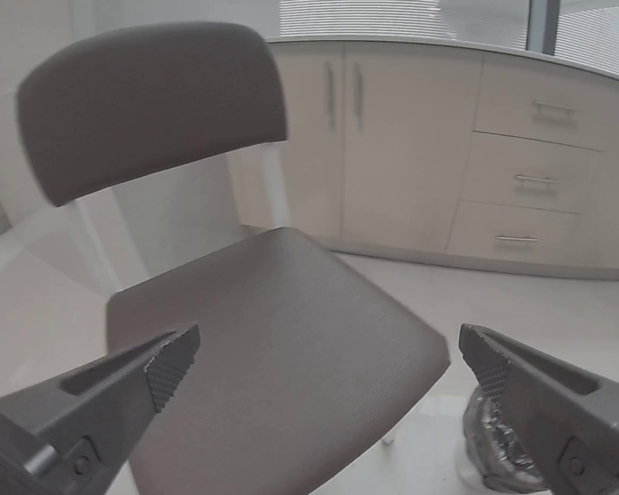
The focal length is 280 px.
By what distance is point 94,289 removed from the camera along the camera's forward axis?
991 mm

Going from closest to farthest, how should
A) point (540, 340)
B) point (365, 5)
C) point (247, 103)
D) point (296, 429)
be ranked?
point (296, 429)
point (247, 103)
point (540, 340)
point (365, 5)

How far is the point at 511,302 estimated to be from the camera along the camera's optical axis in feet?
2.835

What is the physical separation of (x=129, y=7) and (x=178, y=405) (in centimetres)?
75.3

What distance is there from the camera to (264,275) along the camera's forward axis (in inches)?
16.85

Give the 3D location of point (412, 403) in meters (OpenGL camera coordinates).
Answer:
(0.109, -0.174, -0.281)

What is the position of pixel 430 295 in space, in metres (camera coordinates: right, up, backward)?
(0.421, -0.179, -0.939)

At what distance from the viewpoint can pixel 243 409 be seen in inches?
10.70

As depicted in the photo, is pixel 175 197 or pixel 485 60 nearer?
pixel 485 60

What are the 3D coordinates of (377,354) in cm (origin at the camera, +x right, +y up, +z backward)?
(7.6, -12.5, -31.4)

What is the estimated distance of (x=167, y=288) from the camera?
411 millimetres

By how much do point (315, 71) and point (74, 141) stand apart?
617 mm

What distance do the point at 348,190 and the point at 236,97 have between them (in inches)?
22.44

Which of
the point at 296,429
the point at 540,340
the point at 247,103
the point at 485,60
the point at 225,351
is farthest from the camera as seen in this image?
the point at 540,340

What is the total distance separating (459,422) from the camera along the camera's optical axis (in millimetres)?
601

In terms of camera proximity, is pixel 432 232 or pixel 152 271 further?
pixel 432 232

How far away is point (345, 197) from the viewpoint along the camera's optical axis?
2.960 feet

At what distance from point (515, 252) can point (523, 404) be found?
102.4 centimetres

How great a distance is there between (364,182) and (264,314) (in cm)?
60.4

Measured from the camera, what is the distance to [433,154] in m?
0.725

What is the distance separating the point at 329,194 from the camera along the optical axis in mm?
912

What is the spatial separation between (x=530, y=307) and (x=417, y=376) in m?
0.857

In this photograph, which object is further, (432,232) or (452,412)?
(432,232)
